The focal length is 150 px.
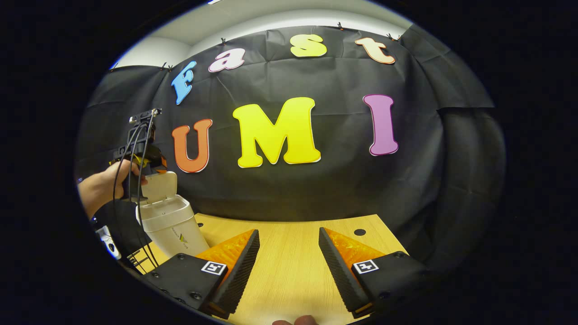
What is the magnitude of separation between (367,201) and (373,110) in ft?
1.618

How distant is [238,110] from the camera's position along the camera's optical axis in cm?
59.9

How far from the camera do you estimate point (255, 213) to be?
708 mm

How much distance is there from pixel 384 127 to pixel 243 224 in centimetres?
88.1

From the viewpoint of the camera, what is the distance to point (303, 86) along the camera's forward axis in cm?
54.8

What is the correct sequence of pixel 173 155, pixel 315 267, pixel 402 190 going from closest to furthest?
pixel 315 267
pixel 402 190
pixel 173 155

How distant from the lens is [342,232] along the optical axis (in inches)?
22.51

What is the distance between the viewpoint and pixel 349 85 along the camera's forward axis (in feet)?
1.691

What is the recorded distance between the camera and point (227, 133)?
0.619 m

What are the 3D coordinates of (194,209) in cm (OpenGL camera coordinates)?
(-62.5, -31.5, -76.0)

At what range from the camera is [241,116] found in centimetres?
60.1

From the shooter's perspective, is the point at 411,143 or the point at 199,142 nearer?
the point at 411,143

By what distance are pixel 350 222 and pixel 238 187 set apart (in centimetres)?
59.7

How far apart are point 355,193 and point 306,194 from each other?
0.232 m

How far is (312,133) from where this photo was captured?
57.0 centimetres

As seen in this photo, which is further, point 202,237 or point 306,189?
point 306,189

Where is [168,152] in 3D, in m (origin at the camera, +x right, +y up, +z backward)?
(-0.777, 0.102, -0.681)

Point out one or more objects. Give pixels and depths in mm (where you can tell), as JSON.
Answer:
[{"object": "bin", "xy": [174, 230]}, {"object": "bare wooden worktop", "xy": [289, 253], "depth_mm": 472}]
